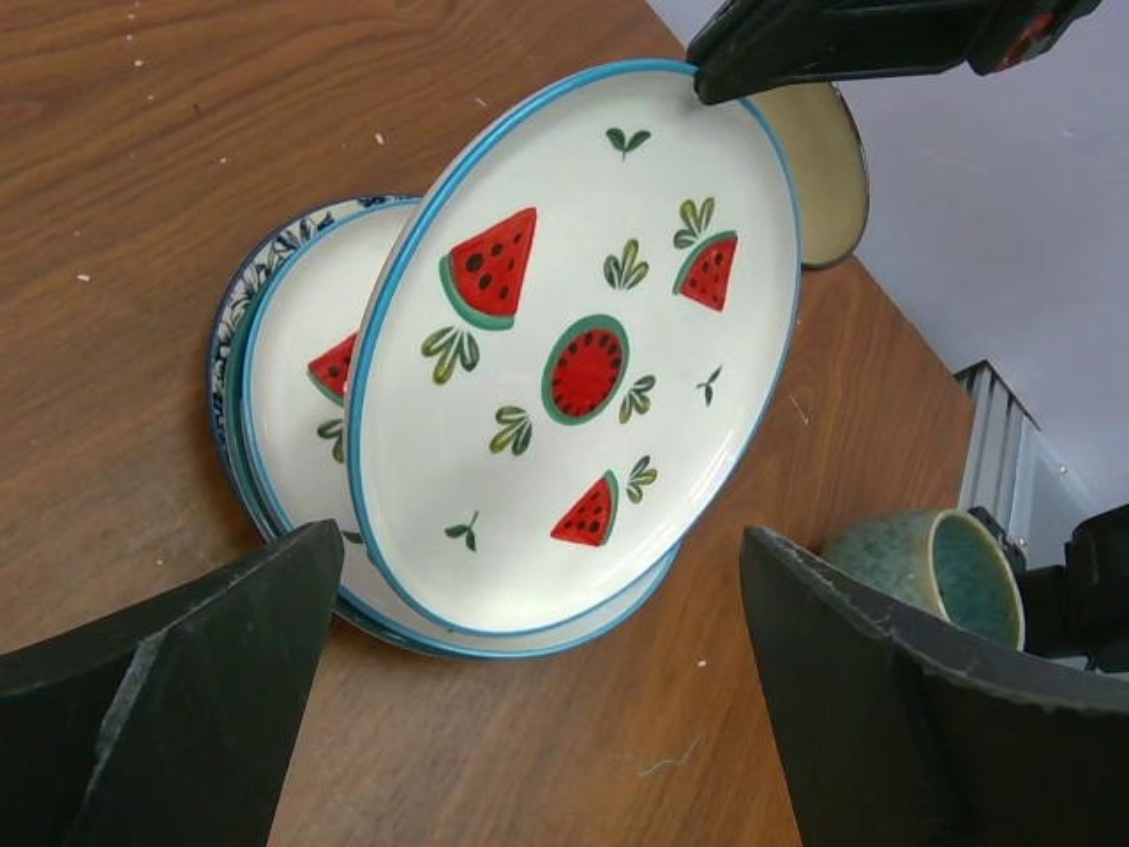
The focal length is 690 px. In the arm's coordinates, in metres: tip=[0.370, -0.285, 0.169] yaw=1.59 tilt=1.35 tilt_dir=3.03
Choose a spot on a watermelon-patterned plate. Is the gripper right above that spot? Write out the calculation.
Watermelon-patterned plate: at (570, 348)
Where the gripper would land: (374, 634)
Offset right in the picture ≈ 0.035 m
Offset up in the picture ≈ 0.086 m
Picture right, in the arm's axes = (cos(yaw), sin(yaw)) = (cos(1.59), sin(1.59)) = (-0.019, 1.000)
Picture up, in the arm's axes = (-sin(yaw), cos(yaw)) = (-1.000, -0.019)
Move = offset right × picture right + offset up × picture up = 0.035 × (-0.019, 1.000) + 0.086 × (-1.000, -0.019) = (-0.087, 0.033) m
New position = tip + move = (0.370, -0.285) + (-0.087, 0.033) = (0.283, -0.252) m
Distance to move = √((-0.087)² + 0.033²) = 0.093 m
Lined up (within 0.02 m)? 0.093 ≥ 0.02, so no
